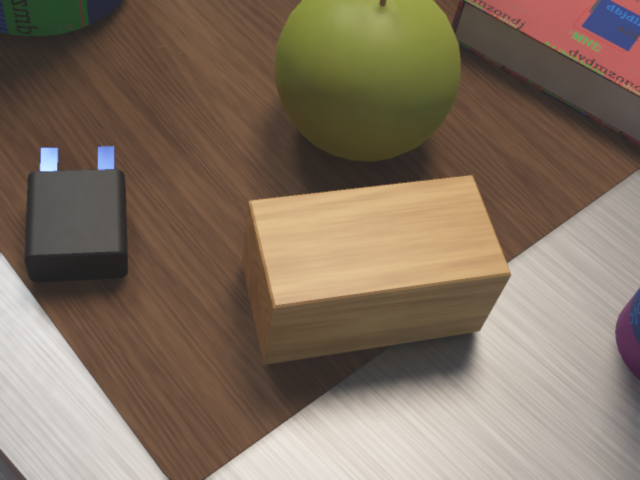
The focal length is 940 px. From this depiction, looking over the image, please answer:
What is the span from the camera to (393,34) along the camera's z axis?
1.162 ft

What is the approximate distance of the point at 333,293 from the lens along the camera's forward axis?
317 mm

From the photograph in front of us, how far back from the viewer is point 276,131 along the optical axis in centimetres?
41.0

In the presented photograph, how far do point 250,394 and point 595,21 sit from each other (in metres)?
0.240

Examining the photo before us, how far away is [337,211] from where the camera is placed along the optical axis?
336 mm

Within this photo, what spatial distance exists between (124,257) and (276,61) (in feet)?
0.329

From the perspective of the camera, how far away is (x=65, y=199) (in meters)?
0.355

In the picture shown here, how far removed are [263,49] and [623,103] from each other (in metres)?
0.166

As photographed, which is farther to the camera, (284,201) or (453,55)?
(453,55)

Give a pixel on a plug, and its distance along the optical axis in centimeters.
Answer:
[76, 221], 35.0 centimeters

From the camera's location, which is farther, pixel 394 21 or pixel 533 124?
pixel 533 124

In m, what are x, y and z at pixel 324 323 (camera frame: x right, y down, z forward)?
(0.002, 0.029, 0.330)

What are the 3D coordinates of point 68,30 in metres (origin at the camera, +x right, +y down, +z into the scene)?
(-0.112, -0.093, 0.419)

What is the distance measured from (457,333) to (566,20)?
0.546ft

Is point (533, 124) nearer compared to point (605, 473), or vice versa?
point (605, 473)

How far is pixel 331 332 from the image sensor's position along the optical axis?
33.7cm

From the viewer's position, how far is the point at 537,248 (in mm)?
395

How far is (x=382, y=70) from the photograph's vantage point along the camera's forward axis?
1.156 feet
